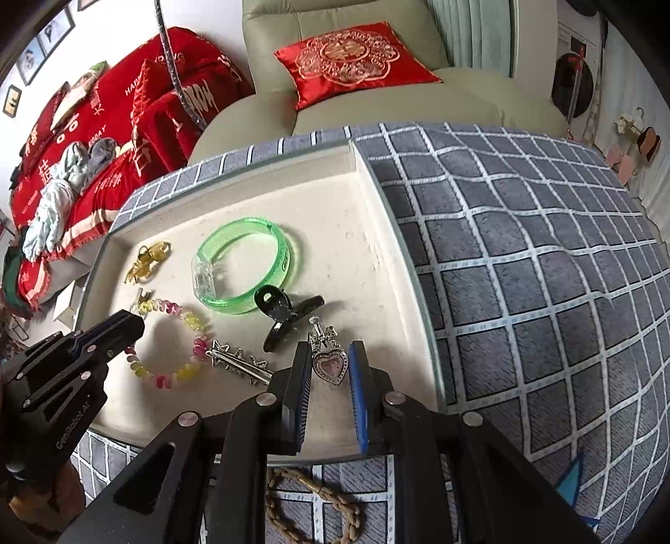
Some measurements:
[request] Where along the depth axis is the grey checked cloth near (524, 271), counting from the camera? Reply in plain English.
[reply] The camera is separated from the grey checked cloth near (524, 271) by 13.6 cm.
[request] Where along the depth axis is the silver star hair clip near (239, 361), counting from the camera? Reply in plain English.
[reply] The camera is separated from the silver star hair clip near (239, 361) by 13.9 cm.
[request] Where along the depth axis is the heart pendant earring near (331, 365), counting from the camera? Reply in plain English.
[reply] The camera is separated from the heart pendant earring near (331, 365) by 12.6 cm.
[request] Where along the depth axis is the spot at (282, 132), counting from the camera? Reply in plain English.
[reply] The camera is separated from the spot at (282, 132) by 45.9 cm.
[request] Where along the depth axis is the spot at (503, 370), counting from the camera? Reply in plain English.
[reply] The camera is separated from the spot at (503, 370) by 11.3 cm.
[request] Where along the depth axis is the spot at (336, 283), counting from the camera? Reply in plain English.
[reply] The camera is separated from the spot at (336, 283) by 15.9 cm.
